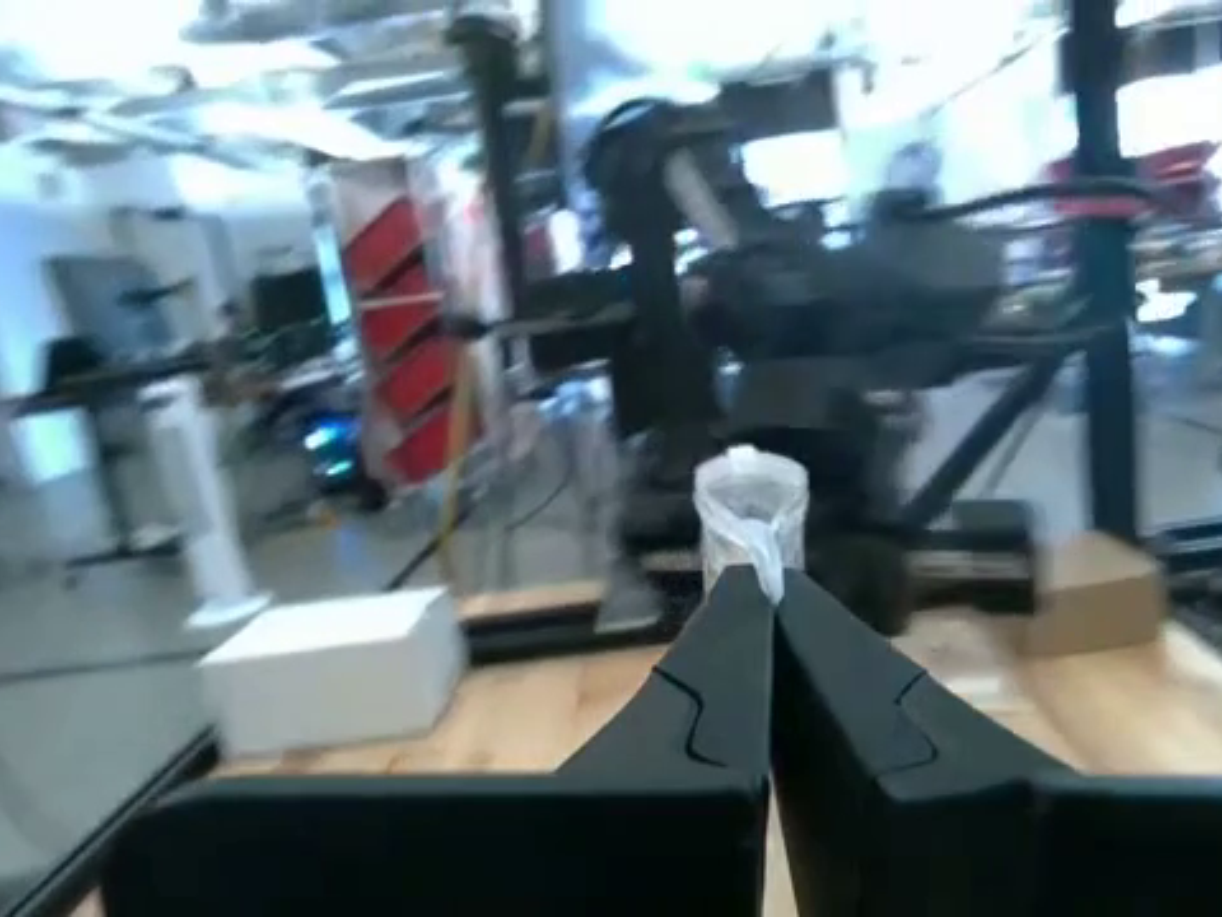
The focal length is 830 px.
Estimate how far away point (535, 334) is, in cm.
104.9
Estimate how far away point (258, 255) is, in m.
4.196
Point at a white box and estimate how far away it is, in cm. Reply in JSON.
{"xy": [334, 673], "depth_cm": 59.4}
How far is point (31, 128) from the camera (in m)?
3.962
